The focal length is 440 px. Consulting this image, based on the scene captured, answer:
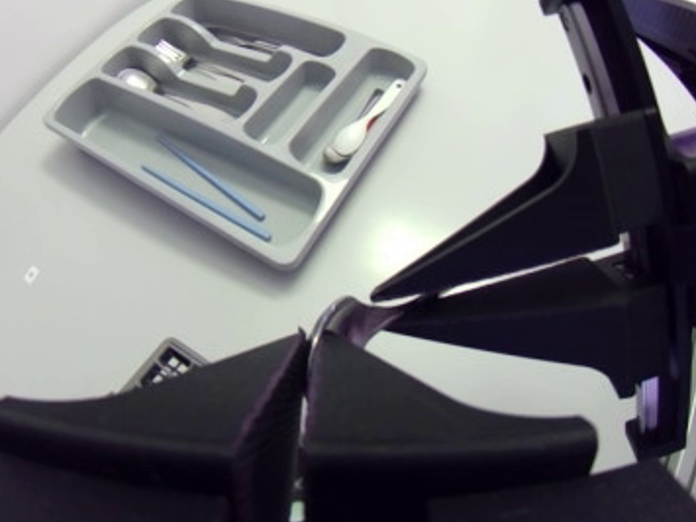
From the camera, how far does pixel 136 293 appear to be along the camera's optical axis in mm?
373

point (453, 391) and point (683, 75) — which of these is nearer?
point (453, 391)

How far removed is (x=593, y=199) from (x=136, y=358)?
1.181 ft

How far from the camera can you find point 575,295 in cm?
11.3

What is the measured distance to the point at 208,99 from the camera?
0.467 meters

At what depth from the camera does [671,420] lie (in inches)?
4.64

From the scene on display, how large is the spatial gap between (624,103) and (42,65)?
2.395 feet

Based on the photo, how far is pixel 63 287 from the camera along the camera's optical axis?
1.232 feet

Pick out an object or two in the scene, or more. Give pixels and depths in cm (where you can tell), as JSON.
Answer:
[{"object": "white spoon", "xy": [359, 128], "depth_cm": 43.8}, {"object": "drawer organizer", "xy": [142, 161]}]

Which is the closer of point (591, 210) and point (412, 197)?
point (591, 210)

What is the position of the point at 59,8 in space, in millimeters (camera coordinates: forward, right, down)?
(489, -437, -376)

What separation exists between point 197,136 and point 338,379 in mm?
409

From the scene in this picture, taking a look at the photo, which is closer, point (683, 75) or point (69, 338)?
point (69, 338)

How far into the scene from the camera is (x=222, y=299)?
0.370 meters

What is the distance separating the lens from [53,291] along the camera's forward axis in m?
0.373

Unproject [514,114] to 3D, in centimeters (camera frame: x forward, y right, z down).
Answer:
(45.8, 19.0, -16.1)

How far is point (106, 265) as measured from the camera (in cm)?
38.5

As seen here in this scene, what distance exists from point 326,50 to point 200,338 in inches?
14.00
